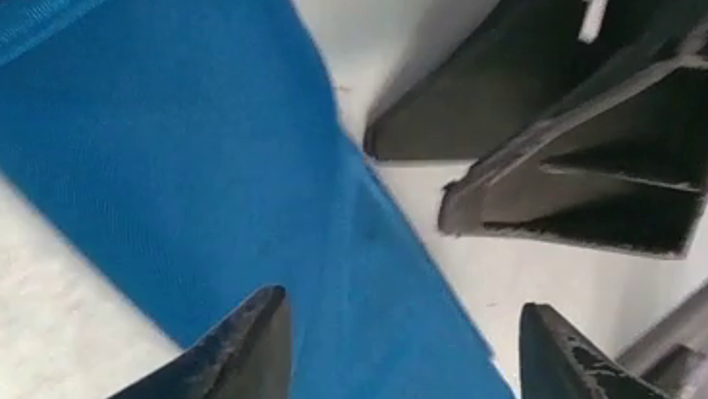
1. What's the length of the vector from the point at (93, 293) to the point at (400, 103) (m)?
0.121 meters
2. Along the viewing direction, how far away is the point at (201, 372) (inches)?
4.1 inches
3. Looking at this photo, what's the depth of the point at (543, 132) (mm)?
236 millimeters
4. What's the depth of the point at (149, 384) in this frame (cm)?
10.3 centimeters
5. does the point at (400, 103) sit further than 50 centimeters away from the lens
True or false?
false
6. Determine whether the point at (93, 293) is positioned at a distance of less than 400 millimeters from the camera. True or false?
true
